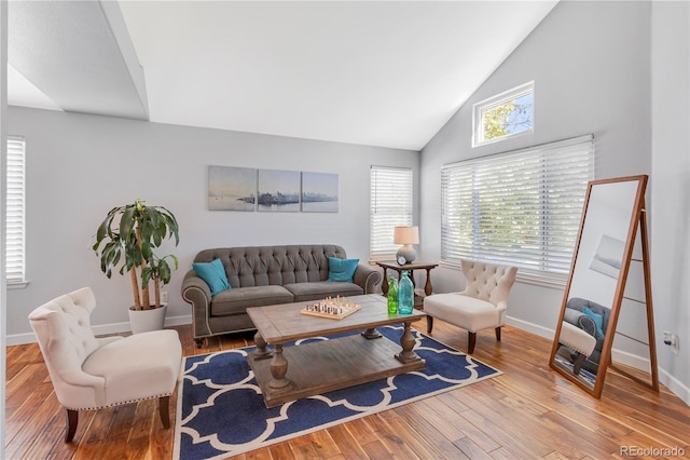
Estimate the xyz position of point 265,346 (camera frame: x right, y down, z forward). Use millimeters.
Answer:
(-708, 1035, 2961)

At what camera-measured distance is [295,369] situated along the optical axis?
8.77 ft

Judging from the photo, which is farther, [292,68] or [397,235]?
[397,235]

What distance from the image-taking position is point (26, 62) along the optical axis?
94.7 inches

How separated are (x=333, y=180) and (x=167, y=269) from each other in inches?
98.0

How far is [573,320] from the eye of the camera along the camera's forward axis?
278 cm

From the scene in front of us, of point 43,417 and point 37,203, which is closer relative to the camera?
point 43,417

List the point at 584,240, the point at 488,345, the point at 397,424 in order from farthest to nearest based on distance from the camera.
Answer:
the point at 488,345
the point at 584,240
the point at 397,424

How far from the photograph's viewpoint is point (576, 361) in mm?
2641

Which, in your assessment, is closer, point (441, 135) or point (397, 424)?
point (397, 424)

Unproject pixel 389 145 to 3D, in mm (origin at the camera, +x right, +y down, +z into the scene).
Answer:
(706, -1335, 5230)

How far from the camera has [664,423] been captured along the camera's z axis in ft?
6.81

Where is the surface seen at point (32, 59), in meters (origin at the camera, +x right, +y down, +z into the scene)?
(-2.25, -1.22, 2.39)

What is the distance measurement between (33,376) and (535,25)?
582cm

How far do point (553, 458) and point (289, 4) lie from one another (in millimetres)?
3623

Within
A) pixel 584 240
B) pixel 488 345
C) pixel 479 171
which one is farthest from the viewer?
pixel 479 171

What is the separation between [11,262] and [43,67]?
2.19 m

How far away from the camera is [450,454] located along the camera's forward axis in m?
1.82

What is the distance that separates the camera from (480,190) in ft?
14.2

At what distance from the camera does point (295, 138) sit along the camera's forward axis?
4.67m

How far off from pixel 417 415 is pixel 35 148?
447cm

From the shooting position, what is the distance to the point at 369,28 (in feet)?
10.4

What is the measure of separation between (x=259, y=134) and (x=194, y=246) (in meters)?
1.69
